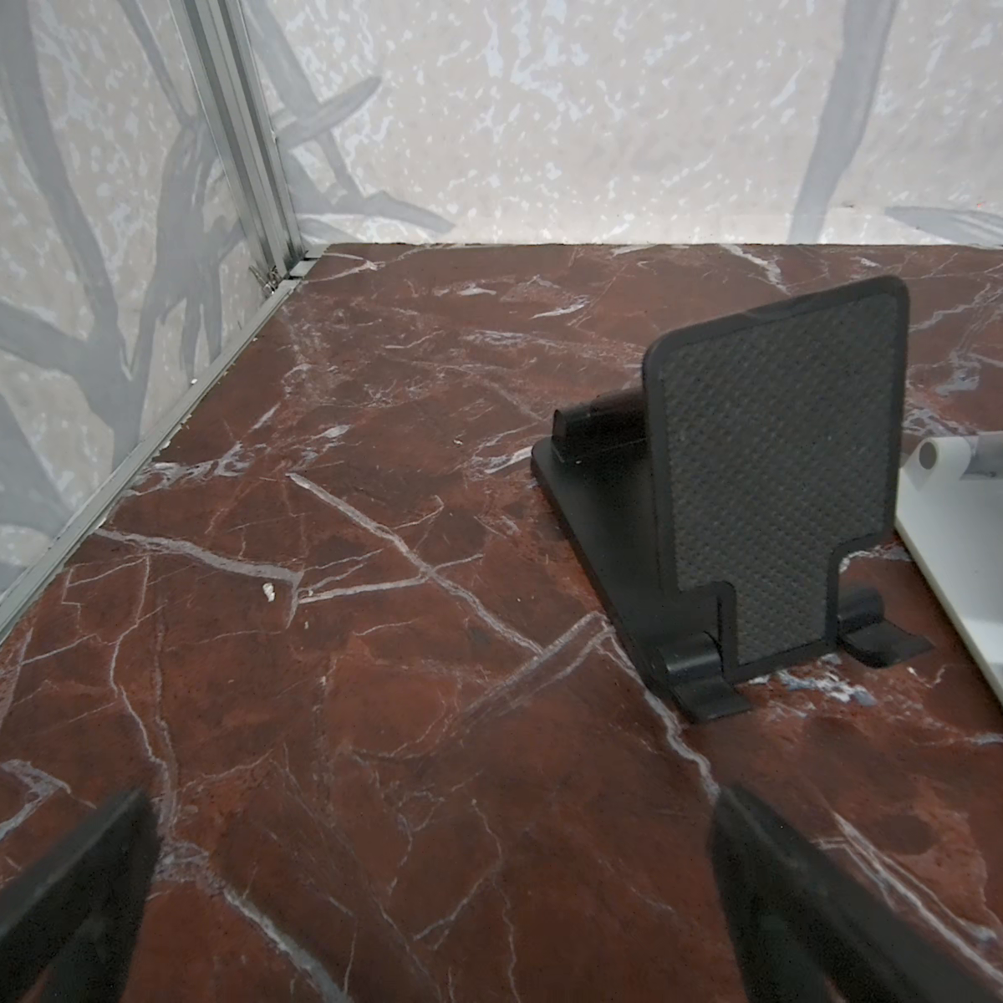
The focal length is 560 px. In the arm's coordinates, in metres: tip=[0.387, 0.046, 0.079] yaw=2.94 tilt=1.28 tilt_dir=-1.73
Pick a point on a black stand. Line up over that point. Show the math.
Black stand: at (717, 478)
Where the gripper would land: (464, 929)
Error right in the image ≈ 0.073 m
Error up in the image ≈ 0.071 m
Image right, in the arm's axes = (cos(yaw), sin(yaw)) = (cos(2.94), sin(2.94)) = (-0.980, 0.200)
Image up, in the arm's axes = (-sin(yaw), cos(yaw)) = (-0.200, -0.980)
Move = error right × image right + error up × image up = 0.073 × (-0.980, 0.200) + 0.071 × (-0.200, -0.980) = (-0.086, -0.055) m
Target = tip + move = (0.387, 0.046) + (-0.086, -0.055) = (0.301, -0.009) m
Distance to move = √((-0.086)² + (-0.055)²) = 0.102 m
Lined up before moving (within 0.02 m)? 0.102 ≥ 0.02, so no
